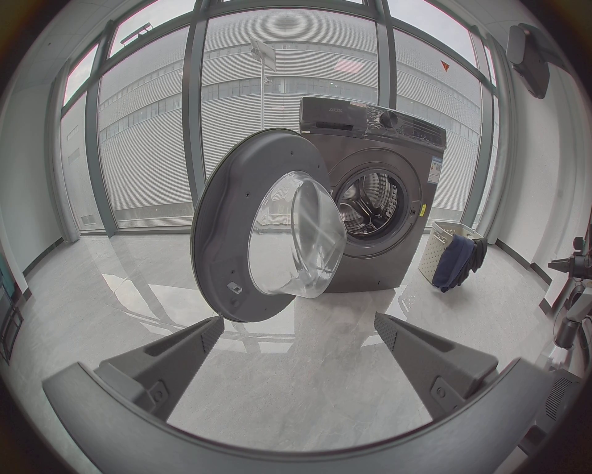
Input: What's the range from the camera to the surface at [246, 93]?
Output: 91.9 cm
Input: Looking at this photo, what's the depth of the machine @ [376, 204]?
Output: 77.7 cm
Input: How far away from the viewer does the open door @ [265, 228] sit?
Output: 26.9 cm
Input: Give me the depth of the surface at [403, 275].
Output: 76.0 cm
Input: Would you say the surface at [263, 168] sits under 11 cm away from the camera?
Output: no
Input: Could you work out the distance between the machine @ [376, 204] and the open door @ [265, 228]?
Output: 71.0 cm
